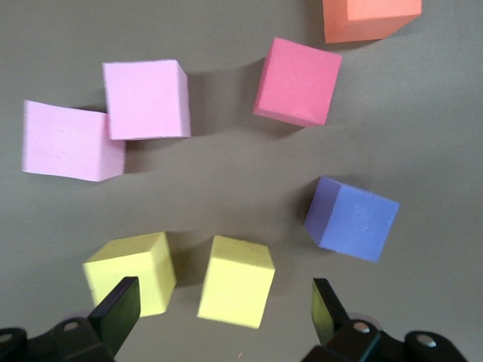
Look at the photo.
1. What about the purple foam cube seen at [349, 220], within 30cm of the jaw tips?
yep
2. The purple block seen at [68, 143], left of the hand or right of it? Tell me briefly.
The purple block seen at [68, 143]? left.
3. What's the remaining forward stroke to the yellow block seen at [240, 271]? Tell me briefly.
Around 10.5cm to go.
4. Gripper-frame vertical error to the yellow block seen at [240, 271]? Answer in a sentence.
Move 2.9cm down.
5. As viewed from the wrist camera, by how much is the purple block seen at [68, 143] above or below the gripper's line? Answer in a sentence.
Moving 8.9cm up aligns it.
